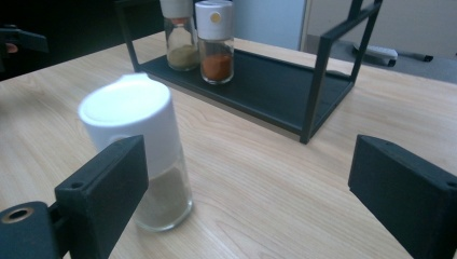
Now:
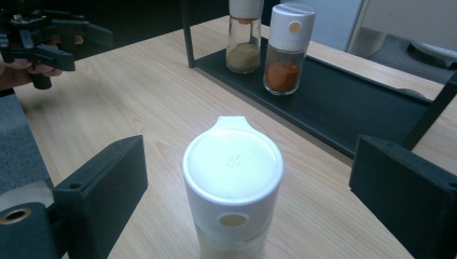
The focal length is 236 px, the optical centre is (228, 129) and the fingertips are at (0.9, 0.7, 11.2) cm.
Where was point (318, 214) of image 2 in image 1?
[247, 173]
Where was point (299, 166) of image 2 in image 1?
[232, 139]
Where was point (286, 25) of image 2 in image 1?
[207, 16]
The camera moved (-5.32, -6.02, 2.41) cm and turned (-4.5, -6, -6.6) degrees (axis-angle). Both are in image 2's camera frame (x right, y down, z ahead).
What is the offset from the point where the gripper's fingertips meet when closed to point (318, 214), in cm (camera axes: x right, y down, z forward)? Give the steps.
In image 1: (247, 173)
Lens distortion: small
Corrected for the turn = (247, 173) rotated by (4.5, 6, 6.6) degrees = (268, 158)
Shift in y = 158 - 214 = -56 px
Pixels from centre = 158 - 129 = 29 px
Depth = (focal length * move down - pixels from centre * move ahead) / shift = (236 * (-6.02) - 29 * 2.41) / (-56) = (-1420.72 - 69.89) / (-56) = -1490.61 / (-56) = 26.6 cm
Right of the camera ≈ 10.3 cm
Down from the camera ≈ 9.6 cm
Offset = (right, down, depth) - fingertips = (10.3, 9.6, 26.6) - (0.9, 0.7, 11.2) = (9.4, 8.9, 15.4) cm
Between the fingers? no
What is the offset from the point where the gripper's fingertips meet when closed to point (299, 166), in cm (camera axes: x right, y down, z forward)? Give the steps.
In image 1: (232, 139)
Lens distortion: small
Corrected for the turn = (232, 139) rotated by (4.5, 6, 6.6) degrees = (257, 122)
Shift in y = 122 - 166 = -44 px
Pixels from centre = 122 - 129 = -7 px
Depth = (focal length * move down - pixels from centre * move ahead) / shift = (236 * (-6.02) - (-7) * 2.41) / (-44) = (-1420.72 - (-16.87)) / (-44) = -1403.85 / (-44) = 31.9 cm
Right of the camera = (x - centre x) * depth / focal length = (299 - 228) * 31.9 / 236 = 9.6 cm
Down from the camera = (y - centre y) * depth / focal length = (166 - 129) * 31.9 / 236 = 5.0 cm
Offset = (right, down, depth) - fingertips = (9.6, 5.0, 31.9) - (0.9, 0.7, 11.2) = (8.7, 4.3, 20.7) cm
Between the fingers? no
